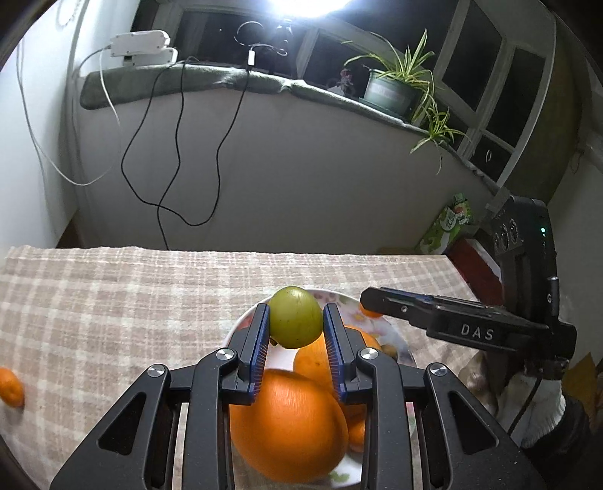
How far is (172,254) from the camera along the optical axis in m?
0.238

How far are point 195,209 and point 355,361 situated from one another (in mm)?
513

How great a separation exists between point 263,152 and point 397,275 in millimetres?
355

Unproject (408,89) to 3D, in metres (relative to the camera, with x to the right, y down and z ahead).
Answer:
(0.291, -0.421, 0.448)

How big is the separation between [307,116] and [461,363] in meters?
0.519

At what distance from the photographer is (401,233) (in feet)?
2.672

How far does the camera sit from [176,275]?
0.725 feet

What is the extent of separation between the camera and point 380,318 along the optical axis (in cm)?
21.6

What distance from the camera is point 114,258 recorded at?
0.663 feet

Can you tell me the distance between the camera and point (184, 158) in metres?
0.396

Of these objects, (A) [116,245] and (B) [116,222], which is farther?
(A) [116,245]

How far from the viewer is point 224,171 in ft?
1.506

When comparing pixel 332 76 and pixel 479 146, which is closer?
pixel 332 76

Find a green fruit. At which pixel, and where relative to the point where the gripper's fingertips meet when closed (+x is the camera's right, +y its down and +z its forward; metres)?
(296,316), offset (0.000, -0.002, -0.017)

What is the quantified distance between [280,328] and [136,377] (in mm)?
140

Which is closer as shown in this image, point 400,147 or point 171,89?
point 171,89

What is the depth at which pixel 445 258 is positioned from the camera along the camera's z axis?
42.9cm

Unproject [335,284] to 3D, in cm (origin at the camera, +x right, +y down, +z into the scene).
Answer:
(4.7, 4.2, 28.2)
